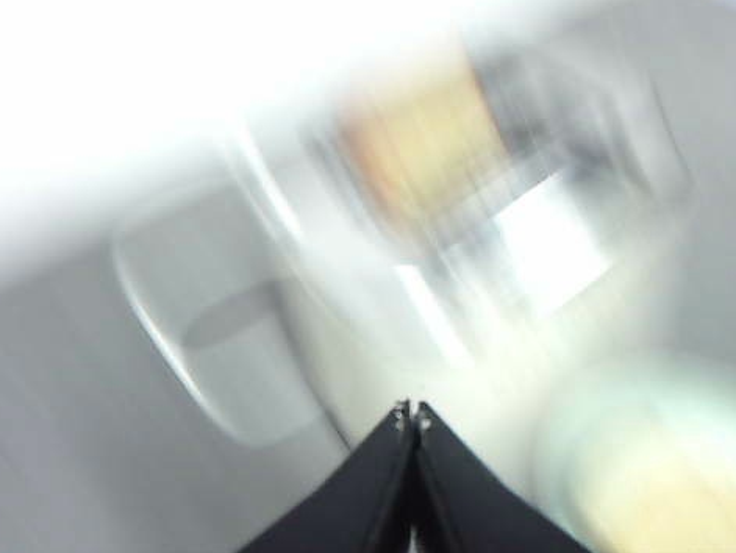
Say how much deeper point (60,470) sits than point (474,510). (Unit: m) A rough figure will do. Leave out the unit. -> 0.44
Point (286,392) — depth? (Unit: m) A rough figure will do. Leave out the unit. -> 0.55
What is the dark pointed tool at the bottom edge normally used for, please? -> It is a gripper, normally used for grasping and holding objects.
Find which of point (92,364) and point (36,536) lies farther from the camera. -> point (92,364)
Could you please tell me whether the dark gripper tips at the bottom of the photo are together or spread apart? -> The dark gripper tips are close together, nearly touching.
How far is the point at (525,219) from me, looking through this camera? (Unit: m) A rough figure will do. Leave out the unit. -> 0.39
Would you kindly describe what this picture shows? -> It is a heavily motion-blurred close-up of pale and clear-looking objects on a grey surface, with an orange-yellow patch near the top, a pale green-rimmed round shape at the lower right and dark gripper tips at the bottom.
